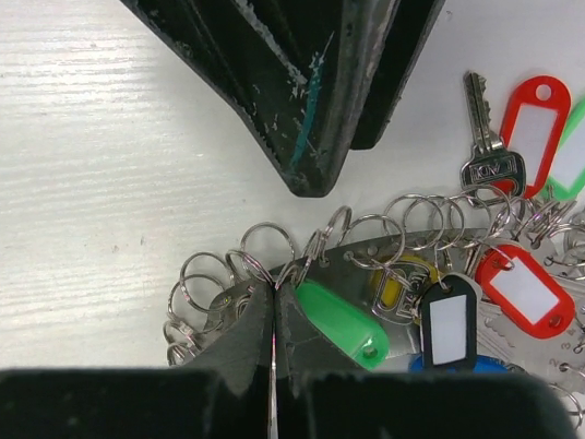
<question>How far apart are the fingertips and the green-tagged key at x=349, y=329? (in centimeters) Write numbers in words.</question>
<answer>four centimetres</answer>
